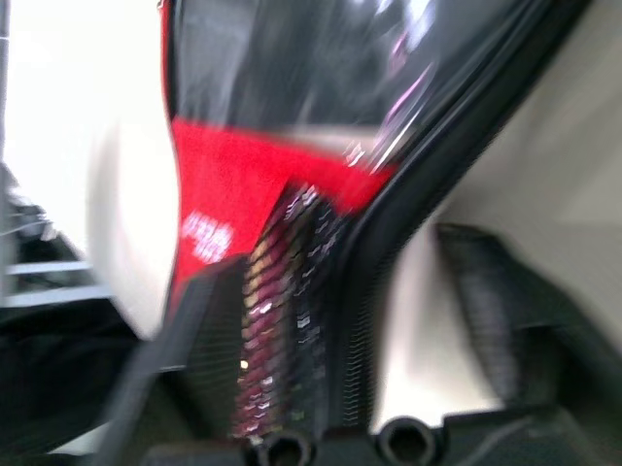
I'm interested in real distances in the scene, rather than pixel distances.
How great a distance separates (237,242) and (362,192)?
0.046 meters

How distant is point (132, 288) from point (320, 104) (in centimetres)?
17.8

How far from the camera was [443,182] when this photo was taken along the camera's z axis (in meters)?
0.086

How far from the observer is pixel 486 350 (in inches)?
2.93

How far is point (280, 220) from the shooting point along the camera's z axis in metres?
0.109

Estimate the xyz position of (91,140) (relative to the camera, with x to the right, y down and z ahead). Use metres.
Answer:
(-0.157, -0.068, 0.279)

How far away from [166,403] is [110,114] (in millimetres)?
251

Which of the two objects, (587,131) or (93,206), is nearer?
(587,131)

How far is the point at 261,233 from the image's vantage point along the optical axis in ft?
0.373

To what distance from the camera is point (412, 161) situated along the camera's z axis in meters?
0.084

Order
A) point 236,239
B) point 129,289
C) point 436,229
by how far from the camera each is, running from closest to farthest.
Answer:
1. point 436,229
2. point 236,239
3. point 129,289

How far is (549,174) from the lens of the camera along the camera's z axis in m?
0.087

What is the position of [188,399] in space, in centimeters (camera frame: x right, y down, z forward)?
(-2.0, 2.8, 6.4)

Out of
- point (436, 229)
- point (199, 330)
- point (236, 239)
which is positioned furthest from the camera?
point (236, 239)

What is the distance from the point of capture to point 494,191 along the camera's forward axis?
9.0 cm

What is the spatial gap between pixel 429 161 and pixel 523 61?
1.18 inches

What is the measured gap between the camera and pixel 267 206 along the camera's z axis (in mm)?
112

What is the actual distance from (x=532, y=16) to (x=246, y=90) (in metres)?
0.083

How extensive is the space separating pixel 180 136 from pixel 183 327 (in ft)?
0.277

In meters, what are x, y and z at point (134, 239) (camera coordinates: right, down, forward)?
(-0.104, 0.004, 0.231)

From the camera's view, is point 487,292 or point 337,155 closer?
point 487,292

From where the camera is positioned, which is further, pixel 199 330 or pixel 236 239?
pixel 236 239

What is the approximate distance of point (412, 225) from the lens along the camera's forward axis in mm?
91
